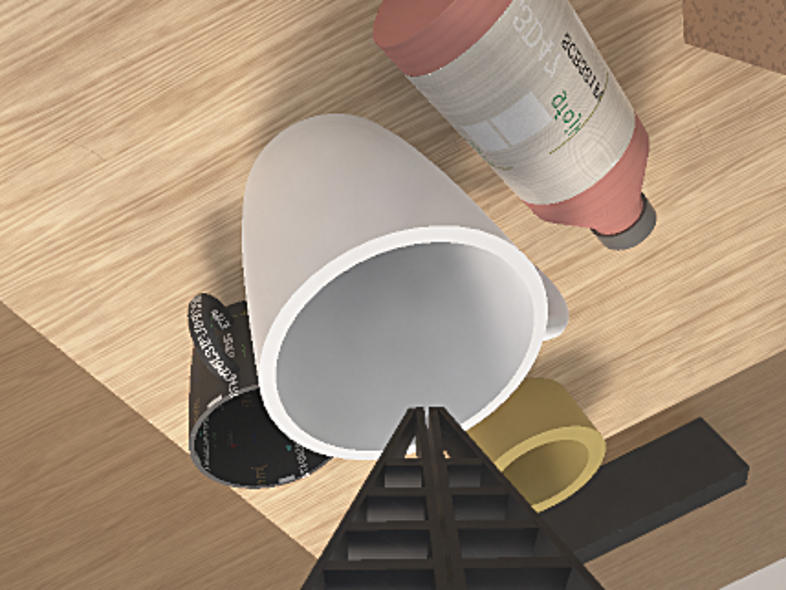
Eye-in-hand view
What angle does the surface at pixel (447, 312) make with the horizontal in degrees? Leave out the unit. 88
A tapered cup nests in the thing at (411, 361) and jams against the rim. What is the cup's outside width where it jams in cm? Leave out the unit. 8.8
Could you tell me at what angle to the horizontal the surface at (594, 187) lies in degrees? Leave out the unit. 13
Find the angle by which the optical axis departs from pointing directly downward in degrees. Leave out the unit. 39
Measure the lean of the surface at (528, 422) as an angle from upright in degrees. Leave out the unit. 0
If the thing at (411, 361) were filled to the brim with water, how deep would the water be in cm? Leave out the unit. 11.3
